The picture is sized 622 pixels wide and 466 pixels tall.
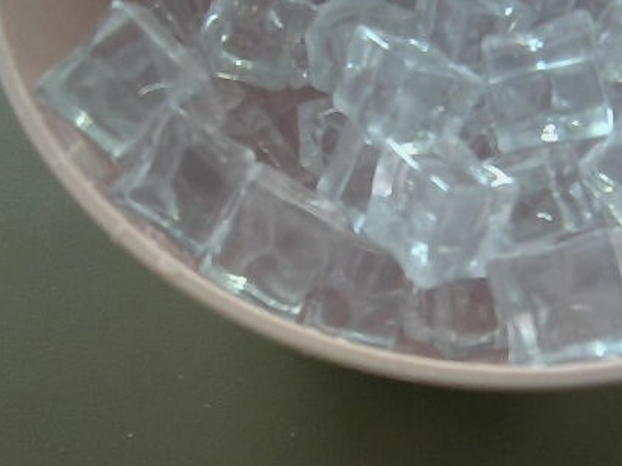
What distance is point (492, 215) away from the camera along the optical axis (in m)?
0.143

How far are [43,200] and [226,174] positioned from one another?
4.39 inches

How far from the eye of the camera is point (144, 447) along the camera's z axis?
0.203 m

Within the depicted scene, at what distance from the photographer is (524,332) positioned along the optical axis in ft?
0.432

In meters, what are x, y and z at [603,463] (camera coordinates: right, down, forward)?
(0.084, 0.066, 0.196)

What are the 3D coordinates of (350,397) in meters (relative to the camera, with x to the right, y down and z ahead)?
(0.012, 0.048, 0.206)

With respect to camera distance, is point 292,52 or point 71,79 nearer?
point 71,79

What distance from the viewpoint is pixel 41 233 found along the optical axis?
0.746ft

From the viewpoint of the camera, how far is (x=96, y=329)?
216 millimetres

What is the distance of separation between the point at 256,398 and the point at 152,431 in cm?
3.1

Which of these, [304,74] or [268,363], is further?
[268,363]

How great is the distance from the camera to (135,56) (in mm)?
138

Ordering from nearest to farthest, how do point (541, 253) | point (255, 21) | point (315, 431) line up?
point (541, 253), point (255, 21), point (315, 431)

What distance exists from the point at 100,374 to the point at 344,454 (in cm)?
7.6

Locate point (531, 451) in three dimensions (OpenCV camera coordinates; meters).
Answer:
(0.063, 0.063, 0.198)

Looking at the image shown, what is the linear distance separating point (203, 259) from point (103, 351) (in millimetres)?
90

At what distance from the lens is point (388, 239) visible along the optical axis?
0.152 metres

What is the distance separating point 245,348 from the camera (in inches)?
8.34

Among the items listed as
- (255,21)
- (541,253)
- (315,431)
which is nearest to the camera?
(541,253)

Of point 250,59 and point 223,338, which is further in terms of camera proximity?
point 223,338

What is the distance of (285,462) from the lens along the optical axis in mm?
200

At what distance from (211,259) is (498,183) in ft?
0.199

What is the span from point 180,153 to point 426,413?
0.110 m
